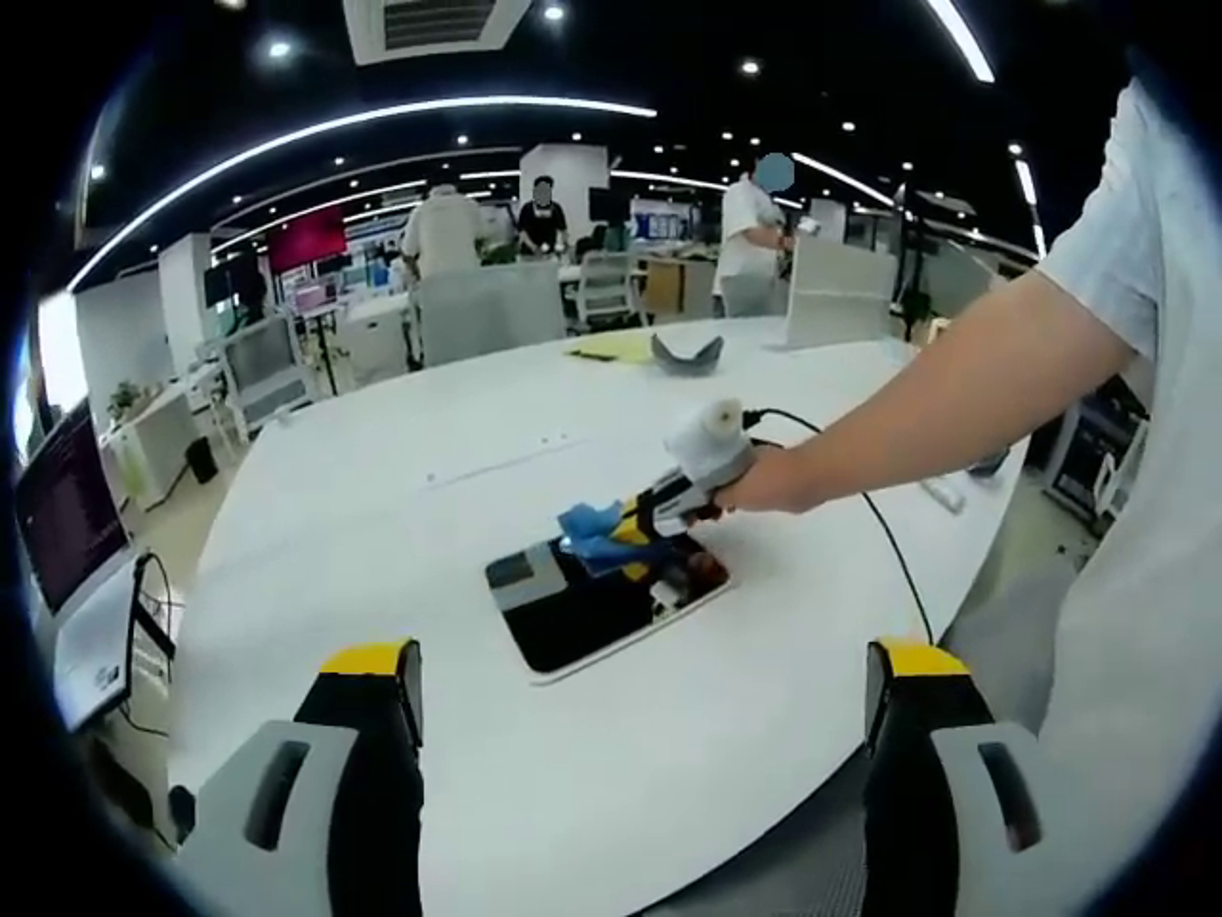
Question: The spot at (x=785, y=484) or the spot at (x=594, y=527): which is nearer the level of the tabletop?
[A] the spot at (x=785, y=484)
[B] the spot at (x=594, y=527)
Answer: B

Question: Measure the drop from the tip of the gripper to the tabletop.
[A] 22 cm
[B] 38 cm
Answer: A

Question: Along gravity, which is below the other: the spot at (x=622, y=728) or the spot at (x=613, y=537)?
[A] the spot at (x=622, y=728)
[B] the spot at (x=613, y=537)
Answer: A

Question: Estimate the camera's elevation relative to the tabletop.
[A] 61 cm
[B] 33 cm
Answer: B

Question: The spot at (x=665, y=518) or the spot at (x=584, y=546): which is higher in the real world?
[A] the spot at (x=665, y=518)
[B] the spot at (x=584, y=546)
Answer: A

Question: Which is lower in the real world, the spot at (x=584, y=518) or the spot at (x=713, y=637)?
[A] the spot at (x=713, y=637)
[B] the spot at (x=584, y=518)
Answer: A

